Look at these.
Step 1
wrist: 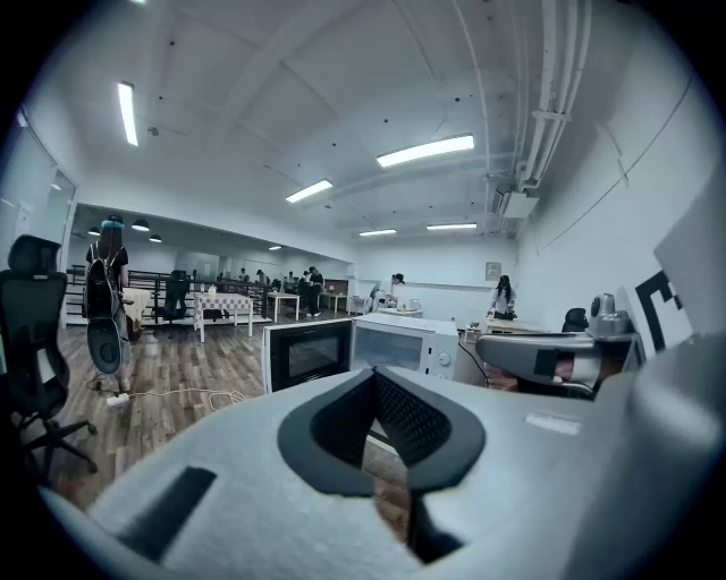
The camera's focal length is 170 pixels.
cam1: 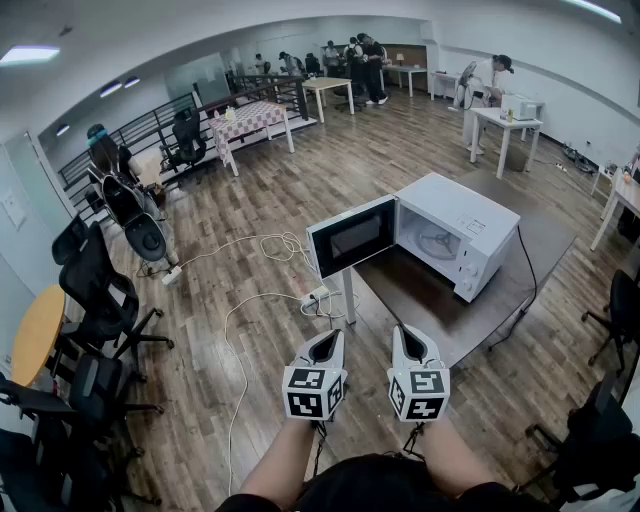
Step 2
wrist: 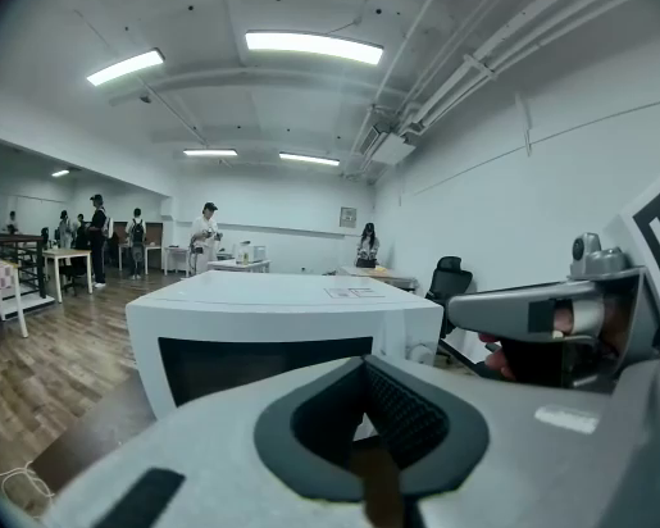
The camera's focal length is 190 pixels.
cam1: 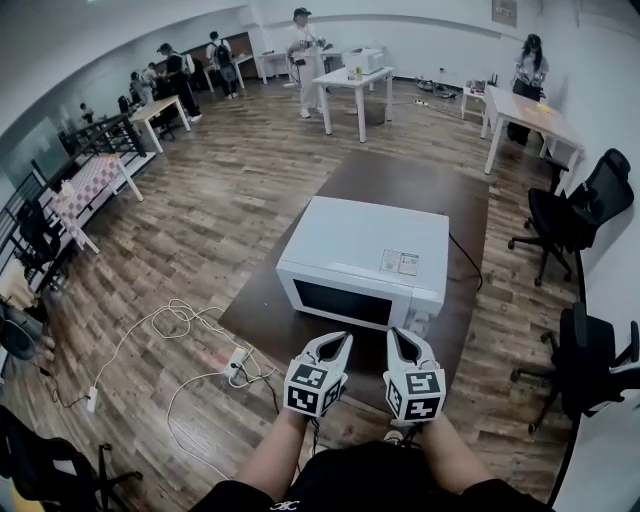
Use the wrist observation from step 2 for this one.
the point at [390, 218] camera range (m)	4.06
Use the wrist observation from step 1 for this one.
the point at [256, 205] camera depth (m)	3.55
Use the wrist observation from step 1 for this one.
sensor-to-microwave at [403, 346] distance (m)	0.78
